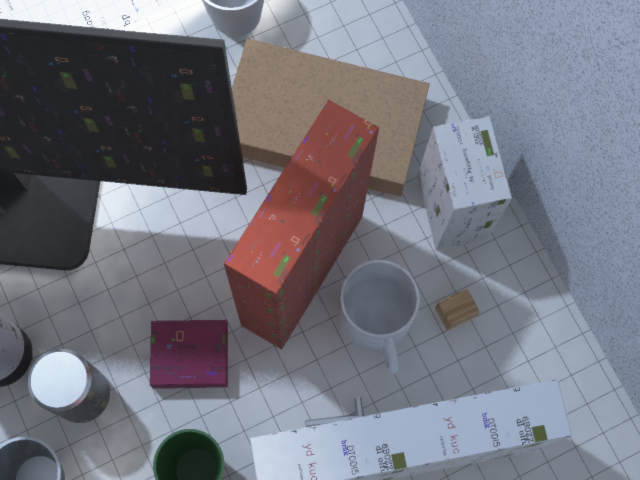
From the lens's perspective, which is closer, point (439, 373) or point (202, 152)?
point (202, 152)

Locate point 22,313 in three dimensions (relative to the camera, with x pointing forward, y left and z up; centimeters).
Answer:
(124.8, 34.9, -8.6)

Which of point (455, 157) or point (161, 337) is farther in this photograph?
point (161, 337)

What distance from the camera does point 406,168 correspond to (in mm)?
1255

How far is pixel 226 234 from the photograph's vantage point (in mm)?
1279

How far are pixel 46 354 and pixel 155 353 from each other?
13.7cm

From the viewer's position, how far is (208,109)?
3.109ft

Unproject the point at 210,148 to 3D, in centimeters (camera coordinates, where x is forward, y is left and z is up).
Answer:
(104.4, 10.7, 9.0)

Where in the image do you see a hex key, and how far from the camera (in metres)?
(335, 418), 1.214 metres

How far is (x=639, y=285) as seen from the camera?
3.487 ft

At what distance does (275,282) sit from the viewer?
96.2 cm

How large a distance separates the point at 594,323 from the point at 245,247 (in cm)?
47.5

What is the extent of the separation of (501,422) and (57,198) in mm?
596

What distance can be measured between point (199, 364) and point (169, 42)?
48.1 cm

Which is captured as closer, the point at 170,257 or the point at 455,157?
the point at 455,157

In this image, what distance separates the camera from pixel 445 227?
1.188m

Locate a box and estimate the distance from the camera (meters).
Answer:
(463, 182), 1.129 meters

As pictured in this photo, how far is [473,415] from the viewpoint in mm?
1020

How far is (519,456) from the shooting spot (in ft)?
3.982
